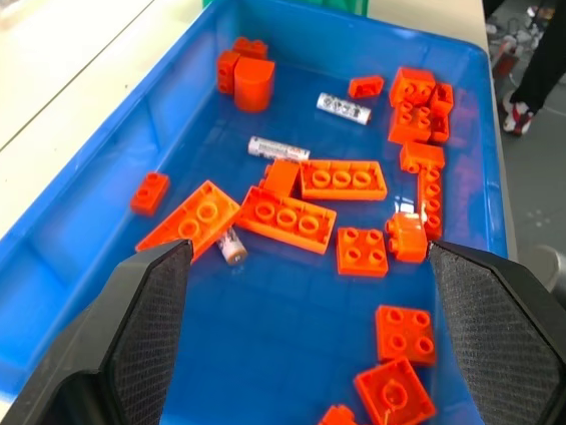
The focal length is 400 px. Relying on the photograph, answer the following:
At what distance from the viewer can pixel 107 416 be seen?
0.059 m

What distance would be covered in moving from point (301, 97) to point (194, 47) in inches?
3.84

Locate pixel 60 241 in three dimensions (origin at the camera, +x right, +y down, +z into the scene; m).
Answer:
(-0.113, 0.015, 0.196)

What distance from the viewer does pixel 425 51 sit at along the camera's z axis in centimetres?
33.8

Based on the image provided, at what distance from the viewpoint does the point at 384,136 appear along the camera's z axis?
0.324m

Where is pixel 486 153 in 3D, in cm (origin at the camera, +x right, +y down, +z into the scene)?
(12.7, -3.7, 24.9)

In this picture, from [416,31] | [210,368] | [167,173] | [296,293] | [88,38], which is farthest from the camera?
[88,38]

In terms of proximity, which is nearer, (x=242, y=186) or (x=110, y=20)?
(x=242, y=186)

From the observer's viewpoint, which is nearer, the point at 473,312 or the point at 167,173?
the point at 473,312

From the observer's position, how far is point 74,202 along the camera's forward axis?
0.660 ft

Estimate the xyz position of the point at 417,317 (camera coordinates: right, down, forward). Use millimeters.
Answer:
(75, 59, 219)

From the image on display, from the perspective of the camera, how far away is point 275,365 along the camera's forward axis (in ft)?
0.673

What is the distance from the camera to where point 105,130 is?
0.220 metres

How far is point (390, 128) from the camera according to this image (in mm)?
326

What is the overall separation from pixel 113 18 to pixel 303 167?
0.286 metres

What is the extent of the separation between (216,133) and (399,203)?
0.146 metres

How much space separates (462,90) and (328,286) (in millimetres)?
208

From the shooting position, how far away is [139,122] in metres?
0.244

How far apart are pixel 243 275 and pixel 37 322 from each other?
0.109 m

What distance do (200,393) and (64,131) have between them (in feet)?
0.732

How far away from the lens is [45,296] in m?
0.193

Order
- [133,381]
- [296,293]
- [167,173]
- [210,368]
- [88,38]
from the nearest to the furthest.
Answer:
[133,381] < [210,368] < [296,293] < [167,173] < [88,38]

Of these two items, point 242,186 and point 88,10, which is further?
point 88,10
